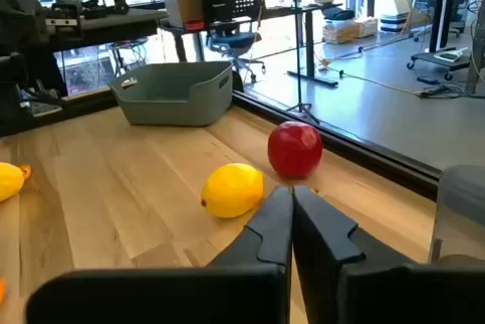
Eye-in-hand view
Q1. Does the hand's line of travel pass the yellow fruit at 233,187 at a distance of 5 centimetres or less?
A1. No.

Q2. How far away from the viewer does the red fruit at 295,148 sit?
A2. 36.8 centimetres from the camera.

Q3. Along the line the hand is pointing, how far ahead of the fingertips does the yellow fruit at 233,187 lie?
A3. 18.6 centimetres forward.

